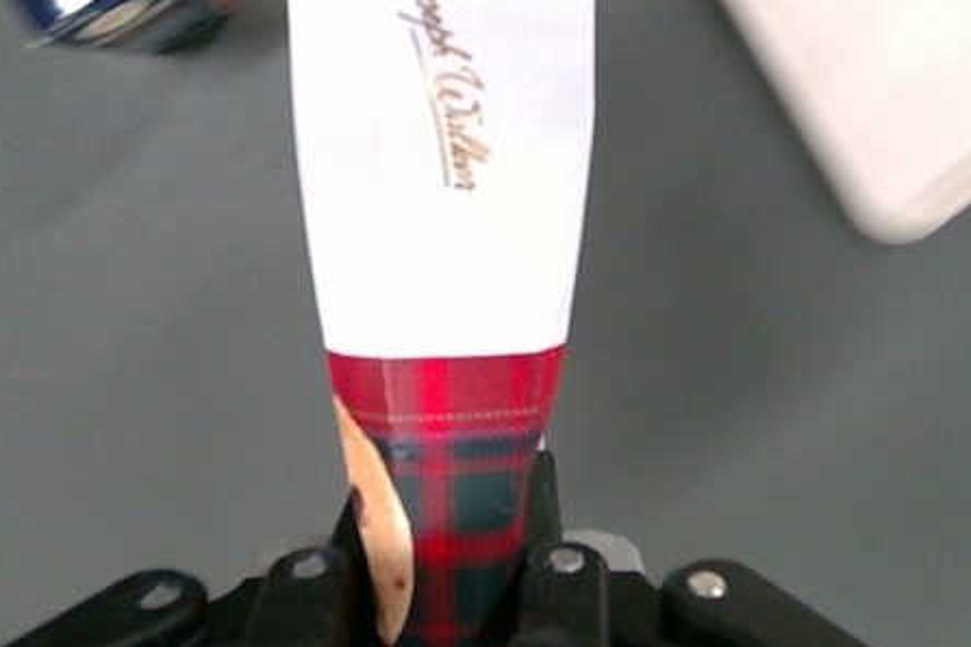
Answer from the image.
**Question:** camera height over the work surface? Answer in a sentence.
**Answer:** The camera is at 39.8cm.

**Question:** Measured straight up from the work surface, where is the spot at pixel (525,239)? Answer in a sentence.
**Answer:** It's 29.6cm up.

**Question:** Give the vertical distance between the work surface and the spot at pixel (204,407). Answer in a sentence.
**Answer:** It's 0.0cm up.

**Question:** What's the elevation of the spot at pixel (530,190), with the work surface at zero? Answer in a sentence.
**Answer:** Its height is 29.6cm.

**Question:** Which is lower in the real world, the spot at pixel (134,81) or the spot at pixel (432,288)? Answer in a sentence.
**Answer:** The spot at pixel (134,81) is lower.

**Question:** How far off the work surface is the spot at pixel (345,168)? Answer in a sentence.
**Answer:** It's 29.6cm up.

